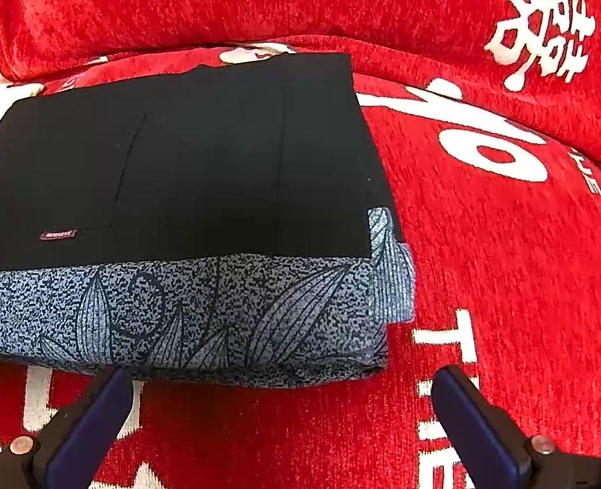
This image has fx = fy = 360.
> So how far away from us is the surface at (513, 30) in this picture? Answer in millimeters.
about 302 millimeters
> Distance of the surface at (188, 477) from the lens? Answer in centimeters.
about 14.3 centimeters
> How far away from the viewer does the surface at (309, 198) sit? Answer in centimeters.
about 15.6 centimeters
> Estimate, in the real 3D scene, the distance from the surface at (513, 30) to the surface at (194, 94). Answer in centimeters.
about 36.6 centimeters
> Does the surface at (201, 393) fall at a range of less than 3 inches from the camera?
no
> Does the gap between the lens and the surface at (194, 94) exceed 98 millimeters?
yes
